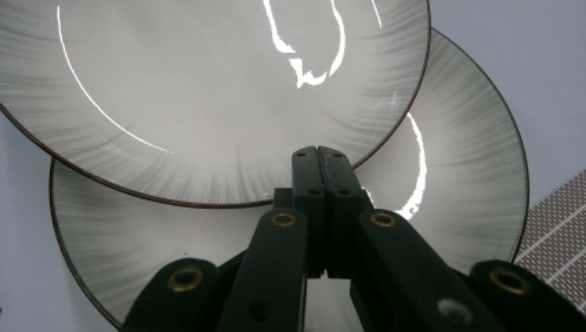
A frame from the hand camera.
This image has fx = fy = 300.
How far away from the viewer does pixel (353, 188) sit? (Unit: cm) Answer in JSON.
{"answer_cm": 7.6}
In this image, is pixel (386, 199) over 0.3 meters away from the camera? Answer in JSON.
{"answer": false}
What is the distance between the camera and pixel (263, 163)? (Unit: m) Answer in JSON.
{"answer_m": 0.132}
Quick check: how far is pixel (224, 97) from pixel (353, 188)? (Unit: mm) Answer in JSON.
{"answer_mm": 101}
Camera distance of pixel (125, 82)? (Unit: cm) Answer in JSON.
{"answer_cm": 13.8}
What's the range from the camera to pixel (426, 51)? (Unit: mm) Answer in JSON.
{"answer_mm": 135}
